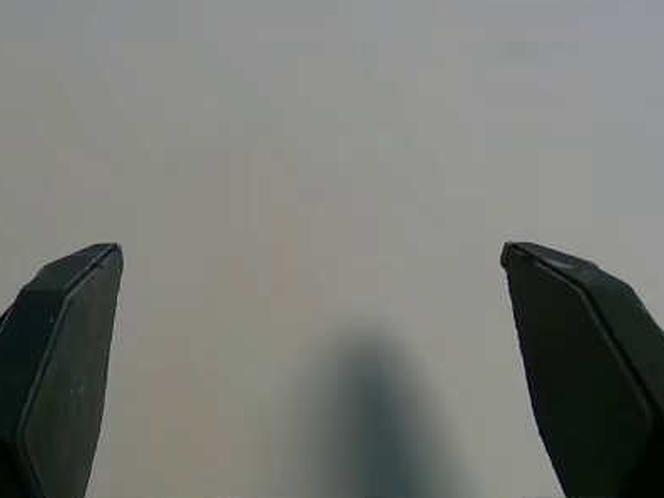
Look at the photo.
1. What's the camera depth reading for the spot at pixel (323,239)? (in millimeters) A rough figure will do.
188 millimetres or so.
2. Do you think the spot at pixel (144,325) or the spot at pixel (435,259) is closer to the camera?
The nearer one is the spot at pixel (144,325).
3. Which is farther out, the spot at pixel (139,152) or the spot at pixel (22,415)?
Farther: the spot at pixel (139,152)
